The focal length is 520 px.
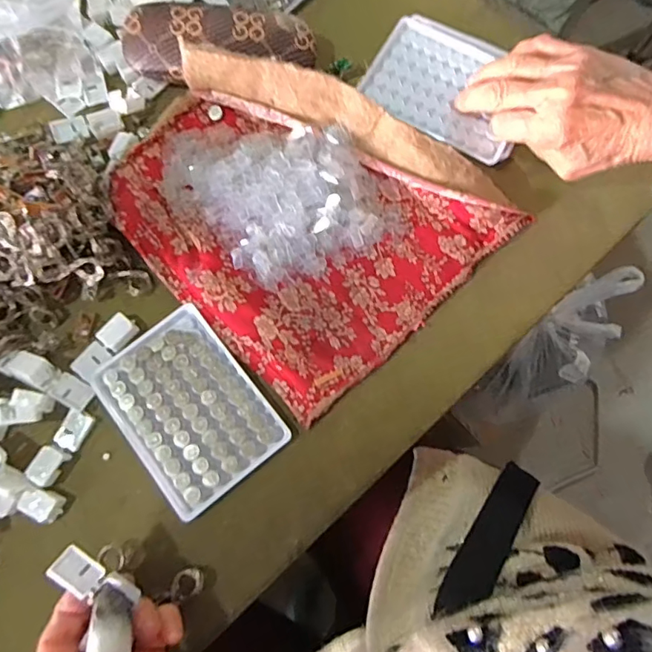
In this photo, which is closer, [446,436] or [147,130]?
[147,130]

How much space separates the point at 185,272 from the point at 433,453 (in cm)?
27.7

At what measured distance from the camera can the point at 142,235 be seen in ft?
1.298

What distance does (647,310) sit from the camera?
3.680 ft

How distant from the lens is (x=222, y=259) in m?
0.401

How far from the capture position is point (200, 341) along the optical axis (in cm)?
39.0

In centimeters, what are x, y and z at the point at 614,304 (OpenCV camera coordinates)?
(63.5, -4.7, 112.6)

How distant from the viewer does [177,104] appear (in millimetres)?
438

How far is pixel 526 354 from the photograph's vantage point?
788 mm

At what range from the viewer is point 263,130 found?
0.429m

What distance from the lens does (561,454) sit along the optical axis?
1065 mm

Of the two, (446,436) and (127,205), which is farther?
(446,436)

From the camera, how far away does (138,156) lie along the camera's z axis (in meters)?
0.422

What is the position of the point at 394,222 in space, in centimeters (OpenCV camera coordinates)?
(5.4, -8.2, 40.7)

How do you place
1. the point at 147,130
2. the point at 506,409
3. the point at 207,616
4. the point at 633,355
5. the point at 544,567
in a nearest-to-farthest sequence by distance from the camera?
the point at 207,616
the point at 544,567
the point at 147,130
the point at 506,409
the point at 633,355

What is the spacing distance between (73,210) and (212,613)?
0.966 feet

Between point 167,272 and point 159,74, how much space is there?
0.171 metres

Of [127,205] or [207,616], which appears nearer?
[207,616]

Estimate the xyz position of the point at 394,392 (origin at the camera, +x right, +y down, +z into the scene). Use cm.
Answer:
(5.1, 4.9, 38.3)

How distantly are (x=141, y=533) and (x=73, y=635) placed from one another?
69mm

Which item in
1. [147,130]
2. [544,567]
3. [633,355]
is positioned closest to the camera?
[544,567]

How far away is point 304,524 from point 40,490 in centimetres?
18.6

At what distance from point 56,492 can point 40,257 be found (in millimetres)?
166
